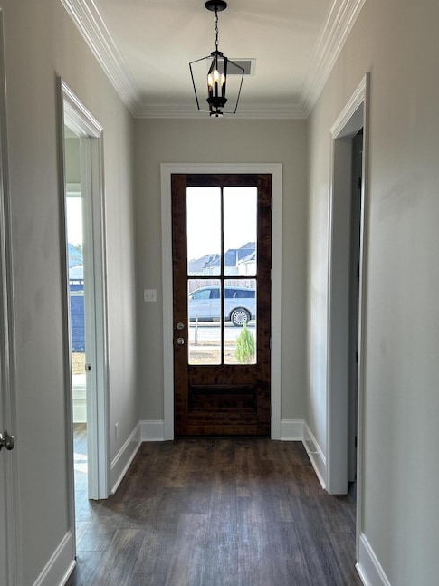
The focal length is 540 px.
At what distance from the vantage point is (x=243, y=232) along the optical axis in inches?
186

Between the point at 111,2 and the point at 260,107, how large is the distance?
190cm

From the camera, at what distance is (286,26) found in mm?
3193

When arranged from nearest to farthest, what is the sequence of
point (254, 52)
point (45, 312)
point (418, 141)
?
point (418, 141) < point (45, 312) < point (254, 52)

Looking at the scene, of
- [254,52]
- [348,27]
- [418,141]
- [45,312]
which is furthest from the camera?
[254,52]

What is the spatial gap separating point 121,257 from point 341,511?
233 cm

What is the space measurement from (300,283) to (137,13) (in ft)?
8.11

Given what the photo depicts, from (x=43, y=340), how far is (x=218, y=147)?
2.84 m

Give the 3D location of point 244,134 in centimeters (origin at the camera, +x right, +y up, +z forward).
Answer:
(22, 135, 468)

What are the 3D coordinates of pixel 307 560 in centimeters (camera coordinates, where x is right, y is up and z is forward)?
(44, -134, 264)

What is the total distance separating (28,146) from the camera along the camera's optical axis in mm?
2205

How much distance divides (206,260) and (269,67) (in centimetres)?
163

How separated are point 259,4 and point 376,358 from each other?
1.96 m

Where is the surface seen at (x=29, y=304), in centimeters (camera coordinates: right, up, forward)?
(-76, -5, 220)

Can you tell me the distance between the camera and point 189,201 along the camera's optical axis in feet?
15.5

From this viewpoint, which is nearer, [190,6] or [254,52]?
[190,6]

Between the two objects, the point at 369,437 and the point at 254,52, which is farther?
the point at 254,52

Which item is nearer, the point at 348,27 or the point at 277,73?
the point at 348,27

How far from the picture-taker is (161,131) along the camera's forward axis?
468cm

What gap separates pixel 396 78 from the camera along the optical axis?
211 cm

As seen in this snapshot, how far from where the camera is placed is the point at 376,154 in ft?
7.95

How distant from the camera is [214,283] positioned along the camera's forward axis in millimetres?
4726

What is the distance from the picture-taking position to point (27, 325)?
2.17m
